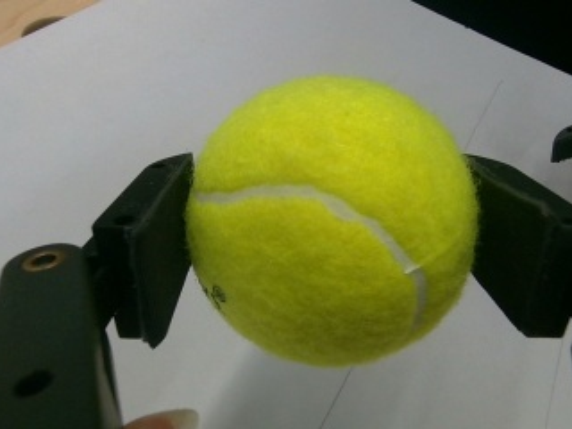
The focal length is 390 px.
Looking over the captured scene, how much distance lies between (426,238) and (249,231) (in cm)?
3.6

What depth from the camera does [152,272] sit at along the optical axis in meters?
0.083

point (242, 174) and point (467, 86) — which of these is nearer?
point (242, 174)

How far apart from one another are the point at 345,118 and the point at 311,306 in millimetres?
39

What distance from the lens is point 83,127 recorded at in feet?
0.793

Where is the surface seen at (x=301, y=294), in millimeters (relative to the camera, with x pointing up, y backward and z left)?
(-16, -78, -3)

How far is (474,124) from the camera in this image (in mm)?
295

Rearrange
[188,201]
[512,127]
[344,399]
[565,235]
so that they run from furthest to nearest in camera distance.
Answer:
[512,127]
[344,399]
[188,201]
[565,235]

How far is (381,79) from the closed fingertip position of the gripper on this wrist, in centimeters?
23.6

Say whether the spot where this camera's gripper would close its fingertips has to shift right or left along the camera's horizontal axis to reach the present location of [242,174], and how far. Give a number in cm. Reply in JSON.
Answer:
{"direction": "left", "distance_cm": 1.8}

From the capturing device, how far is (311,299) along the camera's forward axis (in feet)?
0.256

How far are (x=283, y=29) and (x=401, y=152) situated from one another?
29.1 centimetres

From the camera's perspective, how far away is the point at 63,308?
63 mm

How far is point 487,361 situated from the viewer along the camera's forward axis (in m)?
0.193

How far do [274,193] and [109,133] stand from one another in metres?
0.201

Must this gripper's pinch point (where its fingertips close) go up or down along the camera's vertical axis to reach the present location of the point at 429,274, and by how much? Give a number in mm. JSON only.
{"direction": "down", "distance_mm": 17}

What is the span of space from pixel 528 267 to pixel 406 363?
0.401 feet

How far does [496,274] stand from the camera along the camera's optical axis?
0.093 metres

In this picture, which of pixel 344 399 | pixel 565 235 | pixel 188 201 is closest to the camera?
pixel 565 235

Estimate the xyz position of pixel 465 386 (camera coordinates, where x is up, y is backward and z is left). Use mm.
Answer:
(-84, -185, -88)

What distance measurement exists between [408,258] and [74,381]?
0.194 feet

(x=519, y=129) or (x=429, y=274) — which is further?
(x=519, y=129)

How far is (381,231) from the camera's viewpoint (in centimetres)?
7.4

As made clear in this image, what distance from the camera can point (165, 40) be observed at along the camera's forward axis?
300 mm

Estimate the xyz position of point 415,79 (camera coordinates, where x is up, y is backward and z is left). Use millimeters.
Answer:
(111, -316, -107)

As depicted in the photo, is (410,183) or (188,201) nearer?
(410,183)

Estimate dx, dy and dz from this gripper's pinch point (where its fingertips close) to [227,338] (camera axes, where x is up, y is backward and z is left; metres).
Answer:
(-0.063, -0.075, 0.036)
